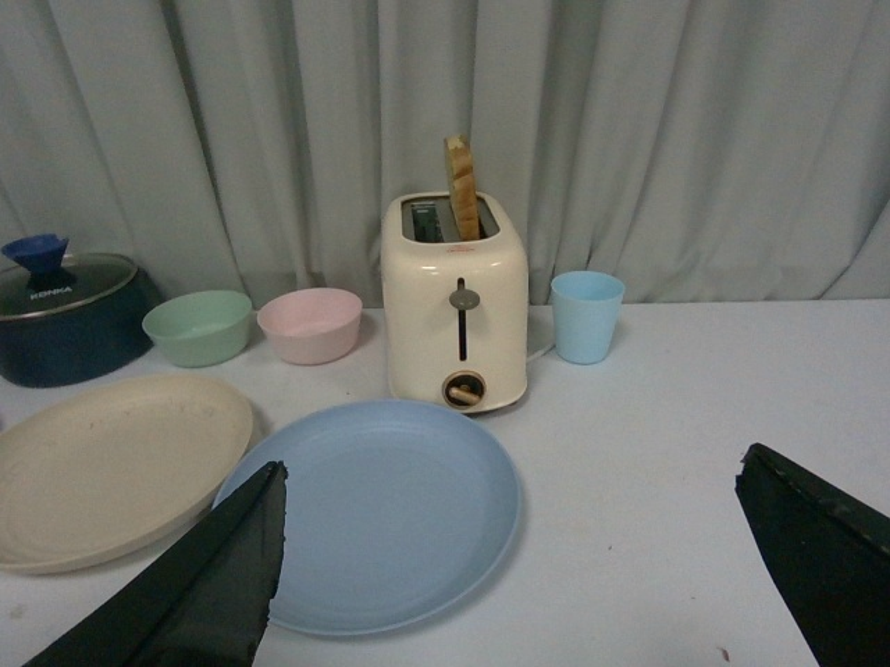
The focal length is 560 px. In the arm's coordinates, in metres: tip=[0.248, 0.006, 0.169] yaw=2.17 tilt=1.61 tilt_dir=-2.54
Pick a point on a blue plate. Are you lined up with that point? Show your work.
Blue plate: at (377, 513)
Spot straight below the gripper: below the image
Offset right in the image ≈ -0.069 m
Offset up in the image ≈ 0.235 m
Image right, in the arm's axes = (cos(yaw), sin(yaw)) = (cos(2.17), sin(2.17)) = (-0.564, 0.826)
Image up, in the arm's axes = (-sin(yaw), cos(yaw)) = (-0.826, -0.564)
Move = offset right × image right + offset up × image up = -0.069 × (-0.564, 0.826) + 0.235 × (-0.826, -0.564) = (-0.155, -0.190) m
Goal = tip + move = (0.248, 0.006) + (-0.155, -0.190) = (0.093, -0.184) m
Distance to move = √((-0.155)² + (-0.190)²) = 0.245 m
Lined up (within 0.02 m)? 0.245 ≥ 0.02, so no
